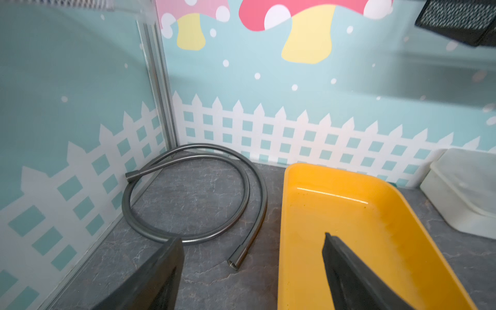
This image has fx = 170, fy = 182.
how far do I still have to push forward to be even with the coiled grey hose at (262, 203) 23.1 centimetres.
Sideways, where's the coiled grey hose at (262, 203) compared to the fingertips? Right by 2.7 centimetres.
